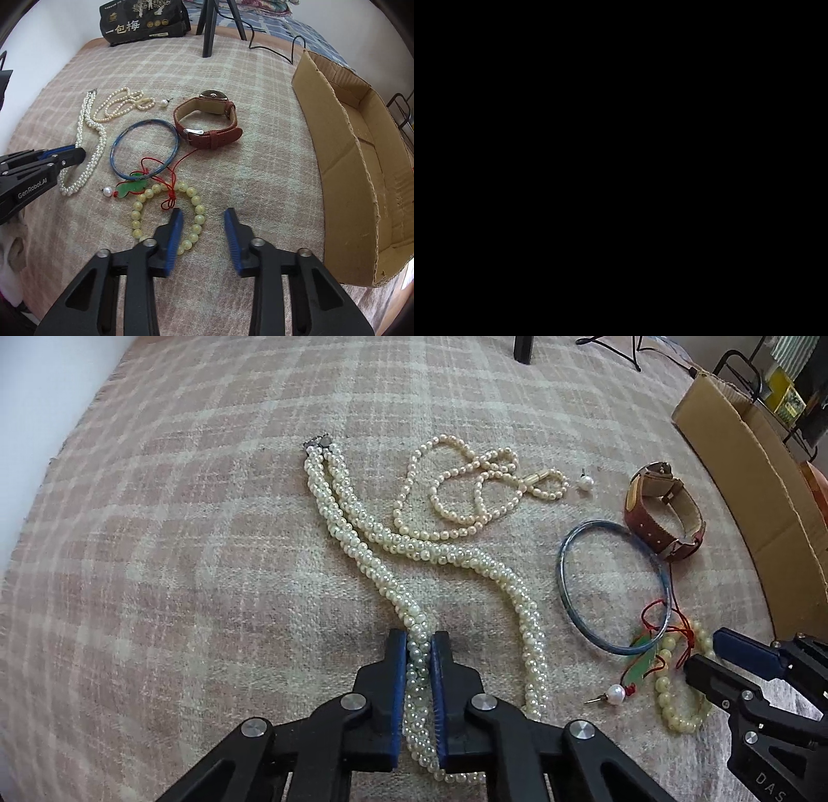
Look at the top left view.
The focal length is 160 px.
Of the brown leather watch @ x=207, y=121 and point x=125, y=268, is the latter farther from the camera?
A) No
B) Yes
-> A) No
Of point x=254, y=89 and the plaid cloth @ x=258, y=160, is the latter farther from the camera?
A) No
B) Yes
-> A) No
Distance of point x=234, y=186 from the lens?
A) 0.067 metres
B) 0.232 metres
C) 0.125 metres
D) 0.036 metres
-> C) 0.125 metres
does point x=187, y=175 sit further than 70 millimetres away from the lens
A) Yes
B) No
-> A) Yes
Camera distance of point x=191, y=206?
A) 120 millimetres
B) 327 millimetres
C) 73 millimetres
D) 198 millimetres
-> A) 120 millimetres
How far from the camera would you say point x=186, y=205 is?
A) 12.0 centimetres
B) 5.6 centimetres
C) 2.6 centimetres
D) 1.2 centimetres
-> A) 12.0 centimetres
